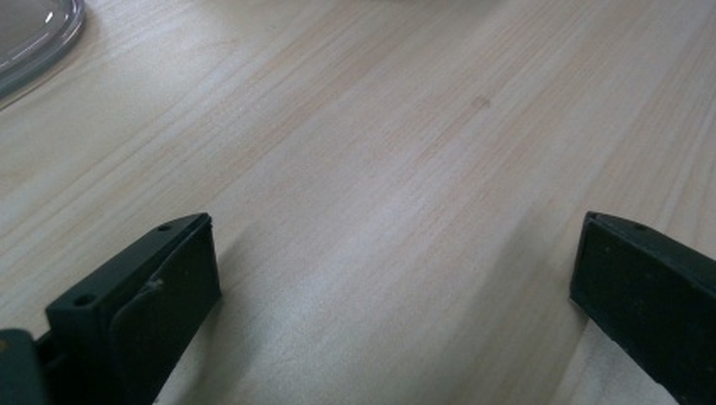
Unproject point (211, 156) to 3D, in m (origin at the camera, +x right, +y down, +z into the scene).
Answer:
(-0.046, -0.015, 0.116)

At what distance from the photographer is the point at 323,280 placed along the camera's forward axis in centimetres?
9.8

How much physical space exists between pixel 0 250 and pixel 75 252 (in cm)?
2.0

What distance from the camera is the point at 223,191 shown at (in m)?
0.110

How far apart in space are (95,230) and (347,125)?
8.1cm

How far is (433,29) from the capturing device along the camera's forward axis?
0.143 m

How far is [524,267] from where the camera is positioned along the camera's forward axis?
100mm

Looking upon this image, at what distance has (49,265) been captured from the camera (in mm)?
99

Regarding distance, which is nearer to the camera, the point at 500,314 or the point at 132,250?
the point at 132,250

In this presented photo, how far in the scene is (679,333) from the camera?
0.061 meters

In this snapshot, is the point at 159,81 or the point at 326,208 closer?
the point at 326,208

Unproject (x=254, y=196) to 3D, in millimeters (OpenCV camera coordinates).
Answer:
(-31, -2, 109)

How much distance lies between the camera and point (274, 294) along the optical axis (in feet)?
0.317

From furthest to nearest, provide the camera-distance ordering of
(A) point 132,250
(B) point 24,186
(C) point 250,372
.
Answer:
(B) point 24,186
(C) point 250,372
(A) point 132,250

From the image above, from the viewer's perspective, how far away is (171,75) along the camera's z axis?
0.429 feet

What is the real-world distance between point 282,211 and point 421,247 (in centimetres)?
4.1

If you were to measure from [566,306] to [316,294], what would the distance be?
0.216 ft
